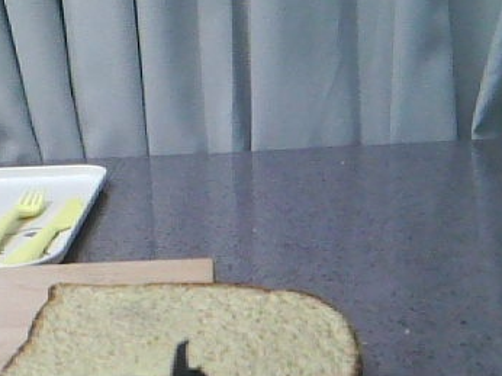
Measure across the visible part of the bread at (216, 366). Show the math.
Actual size: about 14.0 cm
Edge pixels: (3, 369), (359, 365)
Apparent size = sqrt((359 - 3)^2 + (369 - 365)^2) = 356 px
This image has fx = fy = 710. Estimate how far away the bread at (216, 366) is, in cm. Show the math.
Distance = focal length * actual size / apparent size = 710 * 14.0 / 356 = 27.9 cm
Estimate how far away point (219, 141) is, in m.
0.779
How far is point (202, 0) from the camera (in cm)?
73.3
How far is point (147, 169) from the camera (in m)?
0.725
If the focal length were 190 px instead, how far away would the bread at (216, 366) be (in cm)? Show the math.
Distance = focal length * actual size / apparent size = 190 * 14.0 / 356 = 7.5 cm
